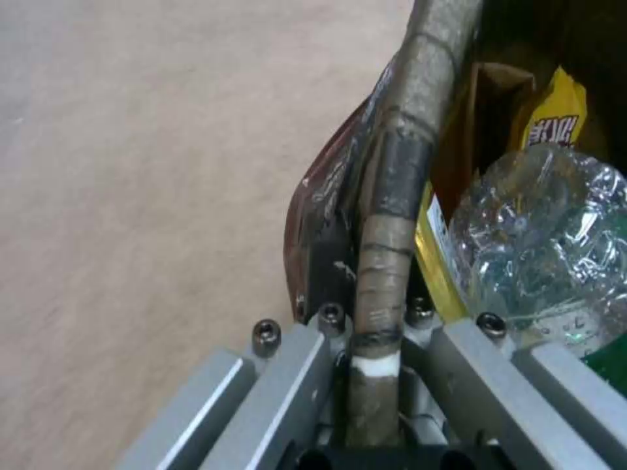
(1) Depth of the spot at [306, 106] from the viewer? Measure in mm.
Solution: Approx. 576 millimetres
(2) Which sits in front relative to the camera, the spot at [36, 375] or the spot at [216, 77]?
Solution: The spot at [36, 375]
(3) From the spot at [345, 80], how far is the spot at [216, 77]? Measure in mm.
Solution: Approx. 250 millimetres
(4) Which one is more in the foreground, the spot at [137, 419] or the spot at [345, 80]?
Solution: The spot at [137, 419]
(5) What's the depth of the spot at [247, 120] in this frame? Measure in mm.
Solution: Approx. 554 millimetres
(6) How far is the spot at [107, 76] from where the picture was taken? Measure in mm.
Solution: Approx. 616 millimetres
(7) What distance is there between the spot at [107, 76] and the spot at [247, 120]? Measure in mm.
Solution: Approx. 306 millimetres
